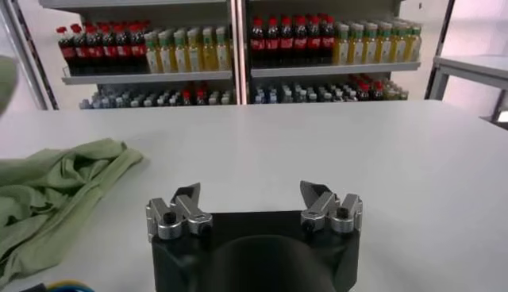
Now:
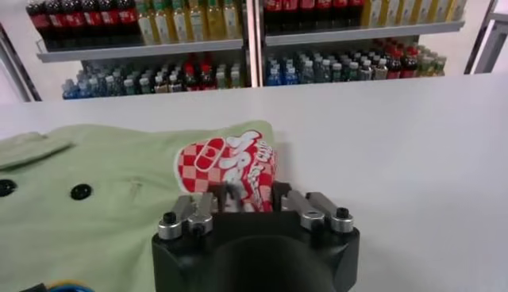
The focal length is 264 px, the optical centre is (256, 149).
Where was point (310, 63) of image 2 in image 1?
[289, 92]
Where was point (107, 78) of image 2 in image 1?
[117, 99]
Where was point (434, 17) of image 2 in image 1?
[394, 58]
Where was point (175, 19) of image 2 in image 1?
[176, 53]
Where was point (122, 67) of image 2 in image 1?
[131, 90]
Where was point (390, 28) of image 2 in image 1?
[357, 66]
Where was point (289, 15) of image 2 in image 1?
[271, 53]
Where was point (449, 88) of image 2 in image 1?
[342, 109]
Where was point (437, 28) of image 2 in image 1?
[398, 67]
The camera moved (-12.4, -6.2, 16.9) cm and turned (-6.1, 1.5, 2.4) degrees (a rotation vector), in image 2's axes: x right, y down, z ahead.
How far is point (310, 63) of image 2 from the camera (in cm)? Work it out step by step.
Same point in image 1: (289, 92)
Lens distortion: small
Corrected for the turn = (289, 92) rotated by (6.1, -1.5, -2.4) degrees = (280, 61)
Shift in x = 280 - 310 = -30 px
Pixels from centre = 280 - 256 = 24 px
Depth = (focal length · move right - pixels from centre · move ahead) / shift = (264 · (-12.4) - 24 · 16.9) / (-30) = (-3273.6 - 405.6) / (-30) = -3679.2 / (-30) = 122.6 cm
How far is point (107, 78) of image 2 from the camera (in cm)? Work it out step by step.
Same point in image 1: (117, 99)
Lens distortion: small
Corrected for the turn = (117, 99) rotated by (6.1, -1.5, -2.4) degrees = (102, 75)
Shift in x = 102 - 107 = -5 px, too small to triangulate
Depth by eye ≈ 122.2 cm
